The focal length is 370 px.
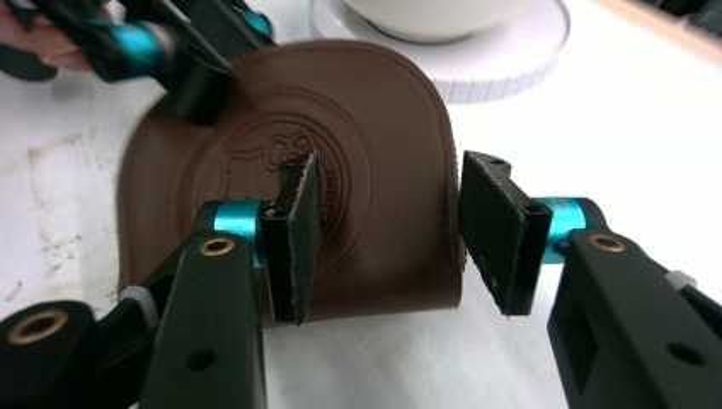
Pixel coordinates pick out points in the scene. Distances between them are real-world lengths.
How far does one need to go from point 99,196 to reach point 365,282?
0.431 feet

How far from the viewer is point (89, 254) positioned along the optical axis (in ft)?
0.475

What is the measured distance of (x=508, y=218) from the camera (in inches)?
3.12

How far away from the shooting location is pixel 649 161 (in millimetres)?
179

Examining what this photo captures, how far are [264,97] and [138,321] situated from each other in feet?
0.231

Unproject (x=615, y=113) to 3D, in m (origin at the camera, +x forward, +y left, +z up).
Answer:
(0.199, -0.138, 0.049)

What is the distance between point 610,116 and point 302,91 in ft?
0.575

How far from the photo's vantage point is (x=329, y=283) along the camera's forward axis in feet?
0.347

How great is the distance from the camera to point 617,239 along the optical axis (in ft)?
0.236

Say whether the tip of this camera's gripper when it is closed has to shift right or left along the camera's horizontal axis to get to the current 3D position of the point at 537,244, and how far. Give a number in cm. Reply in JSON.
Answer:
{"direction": "right", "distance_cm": 2.7}

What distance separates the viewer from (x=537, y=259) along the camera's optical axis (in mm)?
77

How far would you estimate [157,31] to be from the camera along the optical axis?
0.104 m

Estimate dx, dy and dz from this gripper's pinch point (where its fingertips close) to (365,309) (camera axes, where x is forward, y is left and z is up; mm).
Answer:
(2, 7, -26)

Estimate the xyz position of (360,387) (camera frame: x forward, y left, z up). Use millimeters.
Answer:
(119, 0, -59)

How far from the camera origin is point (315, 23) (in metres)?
0.225

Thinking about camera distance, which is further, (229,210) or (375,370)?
(375,370)

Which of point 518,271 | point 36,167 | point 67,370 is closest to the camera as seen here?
point 67,370

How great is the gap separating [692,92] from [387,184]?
0.714ft

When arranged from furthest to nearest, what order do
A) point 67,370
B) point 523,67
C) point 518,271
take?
point 523,67, point 518,271, point 67,370

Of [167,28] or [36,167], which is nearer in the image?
[167,28]

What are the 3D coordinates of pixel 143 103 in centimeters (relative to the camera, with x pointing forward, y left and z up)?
(19.9, 11.7, 5.4)

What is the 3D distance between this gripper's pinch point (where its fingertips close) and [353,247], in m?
0.014

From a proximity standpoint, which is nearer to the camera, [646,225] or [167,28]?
[167,28]

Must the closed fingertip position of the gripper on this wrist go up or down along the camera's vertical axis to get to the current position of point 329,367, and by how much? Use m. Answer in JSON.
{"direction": "down", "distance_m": 0.047}

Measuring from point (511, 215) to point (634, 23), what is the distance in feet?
0.891

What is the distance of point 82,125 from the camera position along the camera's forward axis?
0.617 feet

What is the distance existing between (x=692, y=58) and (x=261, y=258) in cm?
29.4
